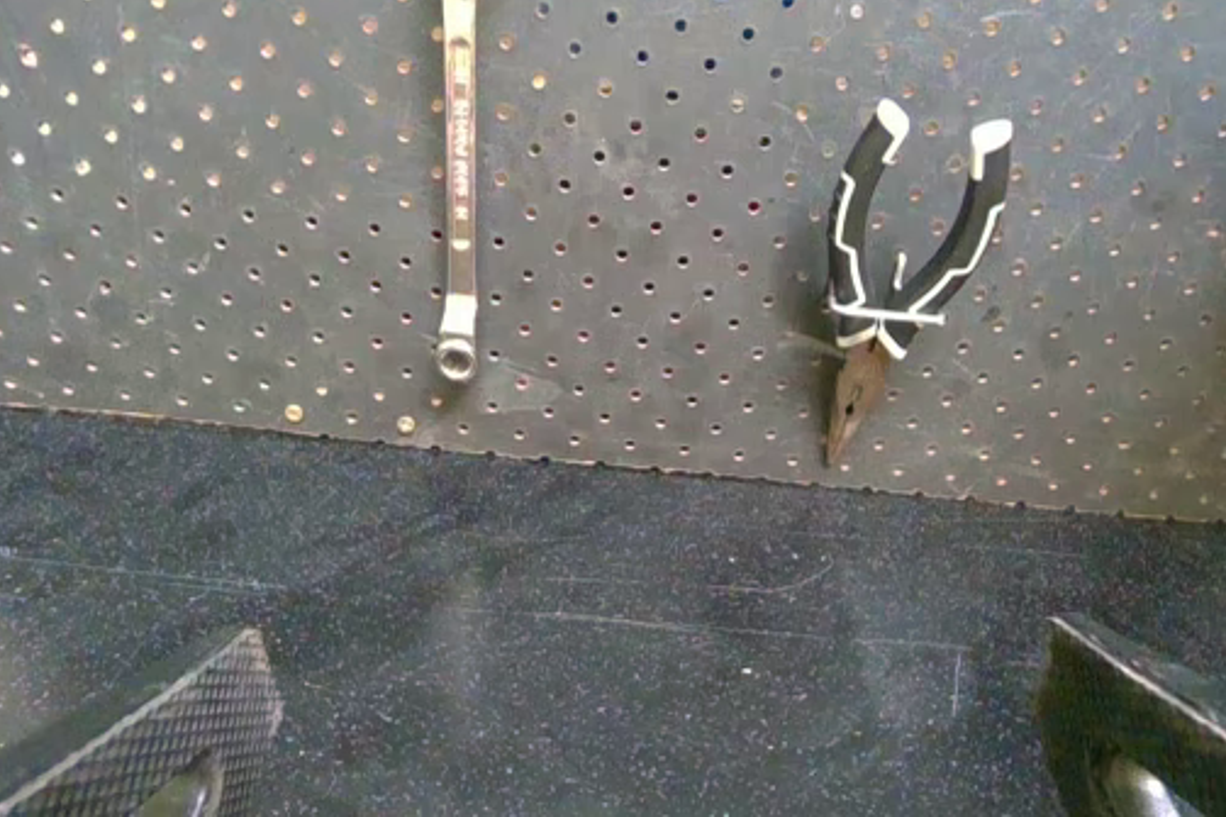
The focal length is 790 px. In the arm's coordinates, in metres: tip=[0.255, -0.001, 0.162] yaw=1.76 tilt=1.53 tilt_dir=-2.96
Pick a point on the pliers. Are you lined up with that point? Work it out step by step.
Pliers: at (881, 318)
Going straight down, the gripper lands: below the image
Error right in the image ≈ 0.088 m
Error up in the image ≈ 0.222 m
Image right, in the arm's axes = (cos(yaw), sin(yaw)) = (cos(1.76), sin(1.76)) = (-0.188, 0.982)
Image up, in the arm's axes = (-sin(yaw), cos(yaw)) = (-0.982, -0.188)
Move = error right × image right + error up × image up = 0.088 × (-0.188, 0.982) + 0.222 × (-0.982, -0.188) = (-0.235, 0.045) m
Target = tip + move = (0.255, -0.001) + (-0.235, 0.045) = (0.020, 0.044) m
Length of the move = √((-0.235)² + 0.045²) = 0.239 m
Lined up (within 0.02 m)? 0.239 ≥ 0.02, so no
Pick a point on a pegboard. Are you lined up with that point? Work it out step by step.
Pegboard: at (159, 123)
Going straight down, the gripper lands: below the image
Error right in the image ≈ -0.206 m
Error up in the image ≈ 0.242 m
Image right, in the arm's axes = (cos(yaw), sin(yaw)) = (cos(1.76), sin(1.76)) = (-0.188, 0.982)
Image up, in the arm's axes = (-sin(yaw), cos(yaw)) = (-0.982, -0.188)
Move = error right × image right + error up × image up = -0.206 × (-0.188, 0.982) + 0.242 × (-0.982, -0.188) = (-0.199, -0.248) m
Target = tip + move = (0.255, -0.001) + (-0.199, -0.248) = (0.056, -0.249) m
Length of the move = √((-0.199)² + (-0.248)²) = 0.318 m
Lined up (within 0.02 m)? 0.318 ≥ 0.02, so no
